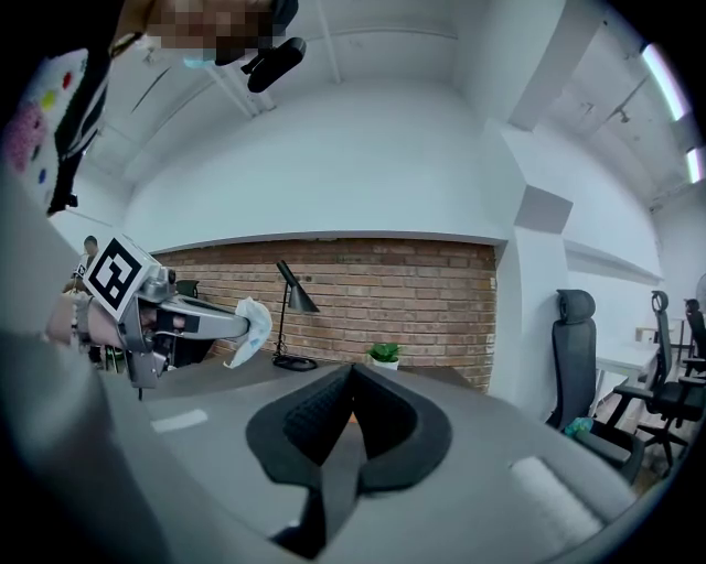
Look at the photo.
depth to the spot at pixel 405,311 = 84.0 cm
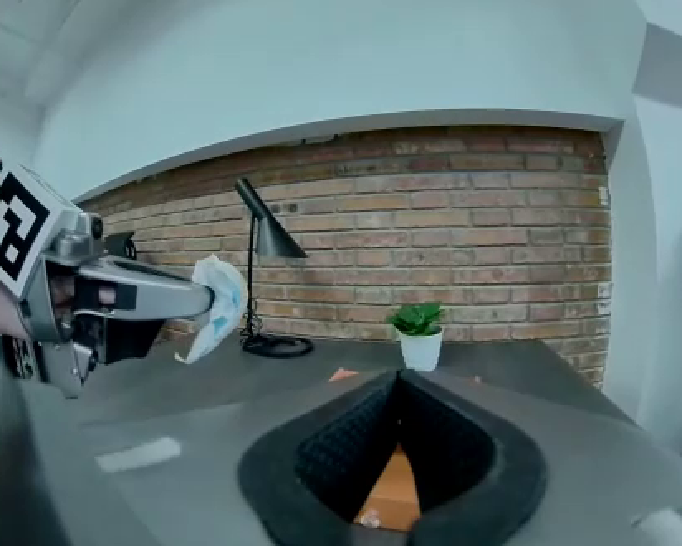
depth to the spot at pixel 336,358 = 70.5 cm
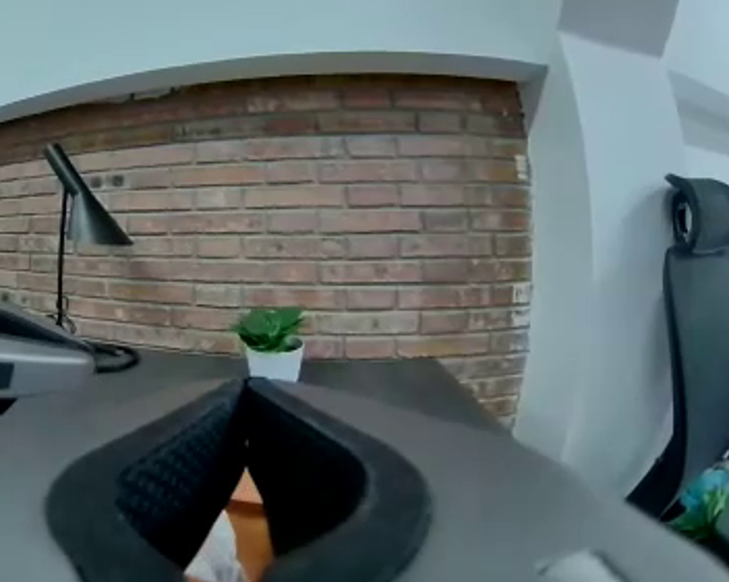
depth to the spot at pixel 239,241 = 68.8 cm
